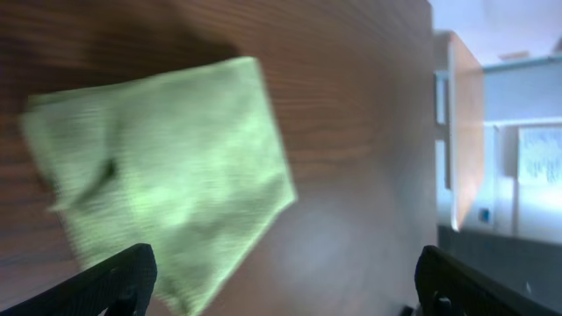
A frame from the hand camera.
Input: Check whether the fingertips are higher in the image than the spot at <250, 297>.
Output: Yes.
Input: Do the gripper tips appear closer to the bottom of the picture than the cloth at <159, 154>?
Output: Yes.
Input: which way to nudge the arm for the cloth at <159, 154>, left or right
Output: Left.
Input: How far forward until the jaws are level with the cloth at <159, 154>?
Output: 0.068 m.
